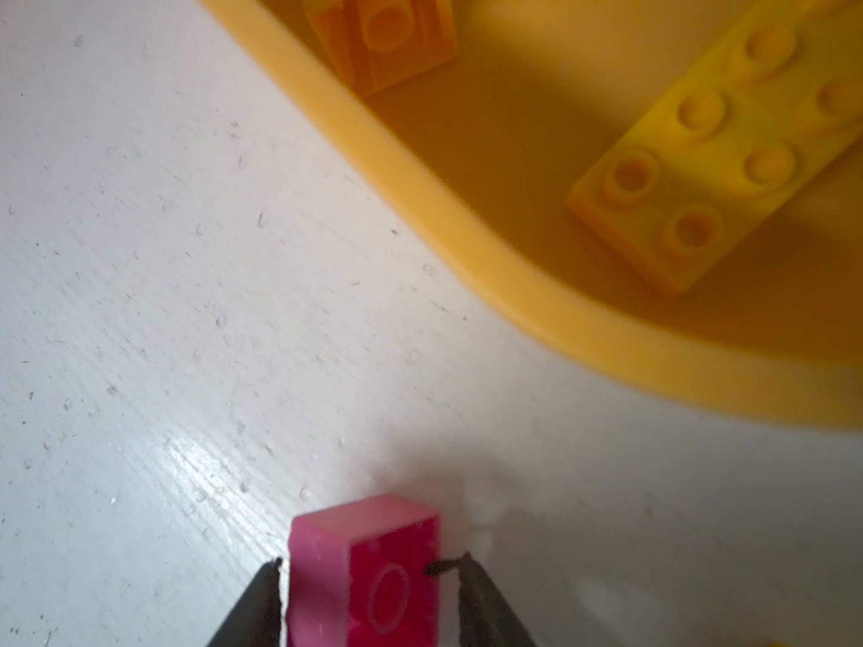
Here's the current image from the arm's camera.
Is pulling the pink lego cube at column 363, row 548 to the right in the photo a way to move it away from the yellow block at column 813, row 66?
No
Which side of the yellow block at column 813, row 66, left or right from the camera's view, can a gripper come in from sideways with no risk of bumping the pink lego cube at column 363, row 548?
Right
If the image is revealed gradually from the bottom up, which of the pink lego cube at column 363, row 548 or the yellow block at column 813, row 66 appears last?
The yellow block
